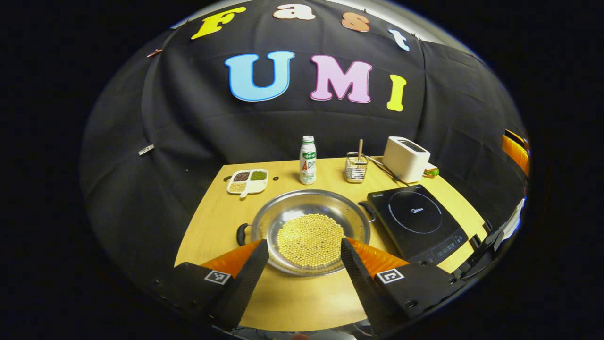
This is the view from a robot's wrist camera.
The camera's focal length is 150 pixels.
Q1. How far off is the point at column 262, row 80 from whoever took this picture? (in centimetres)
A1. 58.2 centimetres.

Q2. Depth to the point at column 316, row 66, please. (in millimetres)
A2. 588 millimetres.

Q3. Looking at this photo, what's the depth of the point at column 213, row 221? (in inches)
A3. 16.0 inches.

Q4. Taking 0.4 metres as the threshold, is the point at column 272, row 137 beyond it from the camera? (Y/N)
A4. Y.

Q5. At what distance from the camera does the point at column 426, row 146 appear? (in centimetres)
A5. 89.2 centimetres.

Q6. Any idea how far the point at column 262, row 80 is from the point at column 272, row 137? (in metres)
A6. 0.352 metres.

